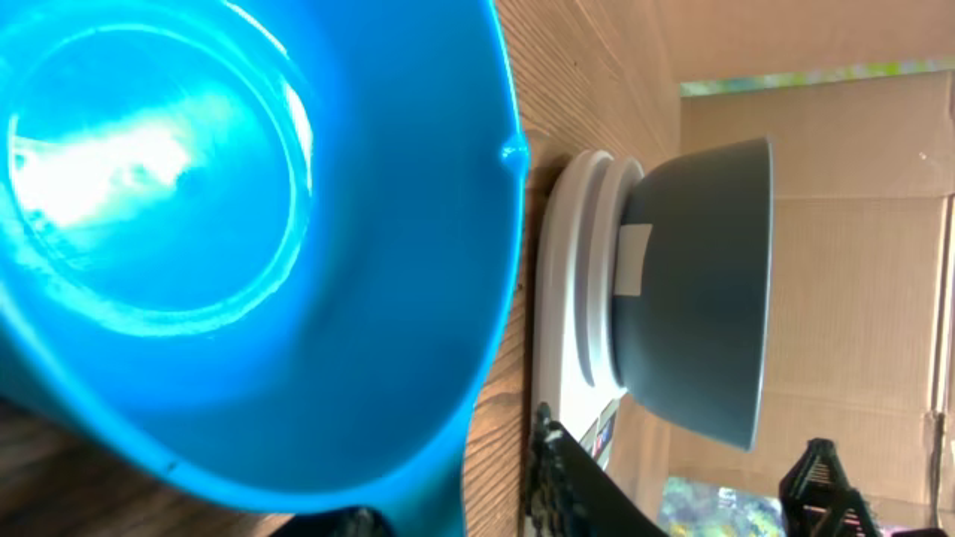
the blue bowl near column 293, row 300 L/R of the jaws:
Left.
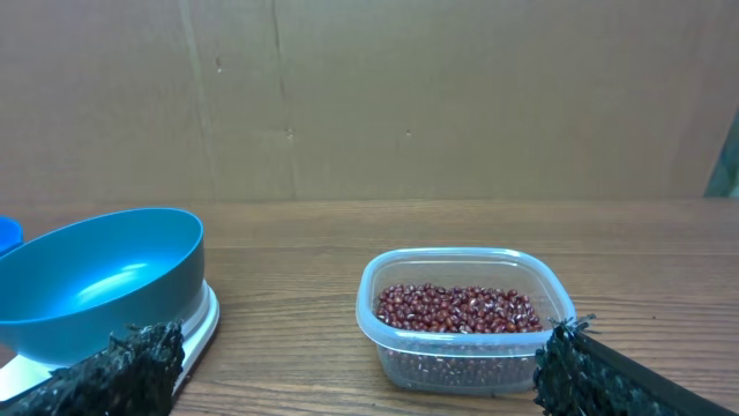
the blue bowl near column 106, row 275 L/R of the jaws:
Left.
